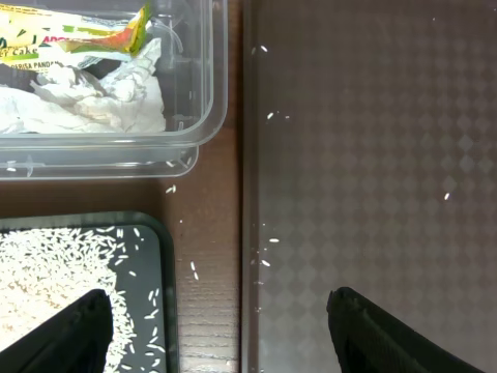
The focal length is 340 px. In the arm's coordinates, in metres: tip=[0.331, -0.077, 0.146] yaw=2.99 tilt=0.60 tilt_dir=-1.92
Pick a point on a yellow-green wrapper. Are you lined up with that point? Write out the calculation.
Yellow-green wrapper: at (54, 30)
Where the gripper would land, going straight down: (187, 258)
Offset right in the image ≈ -0.099 m
Offset up in the image ≈ 0.158 m
Image right, in the arm's axes = (cos(yaw), sin(yaw)) = (cos(2.99), sin(2.99)) = (-0.989, 0.151)
Image up, in the arm's axes = (-sin(yaw), cos(yaw)) = (-0.151, -0.989)
Move = offset right * image right + offset up * image up = -0.099 * (-0.989, 0.151) + 0.158 * (-0.151, -0.989) = (0.074, -0.171) m
New position = tip + move = (0.331, -0.077) + (0.074, -0.171) = (0.405, -0.248) m
Distance to move = sqrt(0.074^2 + (-0.171)^2) = 0.186 m
Lined up (within 0.02 m)? 0.186 >= 0.02, so no
